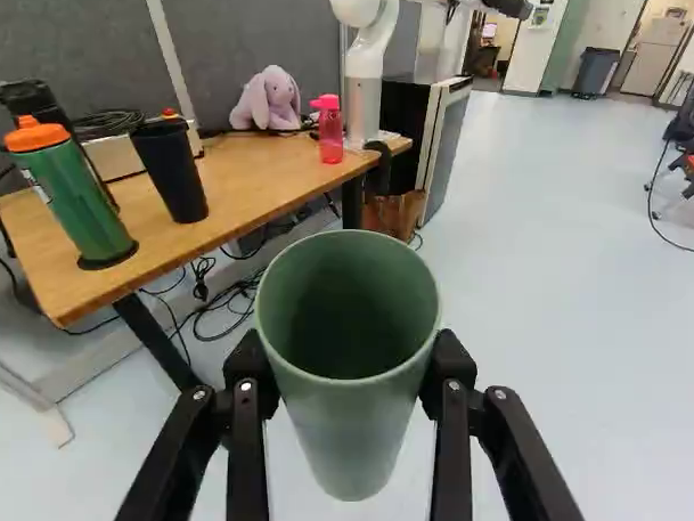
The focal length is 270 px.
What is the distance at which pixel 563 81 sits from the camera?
5971mm

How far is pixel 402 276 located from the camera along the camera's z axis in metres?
0.14

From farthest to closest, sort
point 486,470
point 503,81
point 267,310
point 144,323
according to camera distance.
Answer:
point 503,81
point 486,470
point 144,323
point 267,310

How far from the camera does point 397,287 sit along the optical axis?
0.15 meters

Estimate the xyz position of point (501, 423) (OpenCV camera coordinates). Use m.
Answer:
(0.062, 0.065, 0.106)

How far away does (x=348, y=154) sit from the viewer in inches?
34.22

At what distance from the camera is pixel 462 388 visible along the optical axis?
0.404 ft

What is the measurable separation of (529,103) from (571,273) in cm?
539.1

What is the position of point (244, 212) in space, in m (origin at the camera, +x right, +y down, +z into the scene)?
(-0.218, -0.102, 0.592)

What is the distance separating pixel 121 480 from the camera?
0.70m

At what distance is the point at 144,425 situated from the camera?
80.9 cm

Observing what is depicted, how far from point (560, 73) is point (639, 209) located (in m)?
5.75

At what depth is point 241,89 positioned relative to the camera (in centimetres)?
107.3

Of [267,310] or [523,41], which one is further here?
[523,41]

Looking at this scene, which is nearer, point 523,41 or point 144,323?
point 144,323

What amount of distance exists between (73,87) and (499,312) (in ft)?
5.40

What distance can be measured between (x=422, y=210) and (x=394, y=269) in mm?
1595
